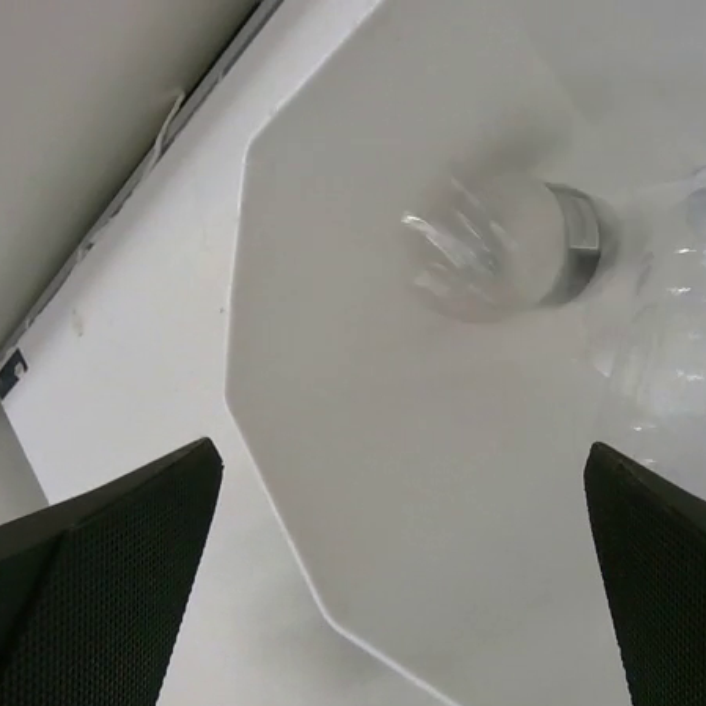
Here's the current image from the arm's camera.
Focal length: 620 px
The axial distance from the jaws to the bottle at x=672, y=415 is 16.3 cm.
In this image, the bottle at x=672, y=415 sits on the gripper's right.
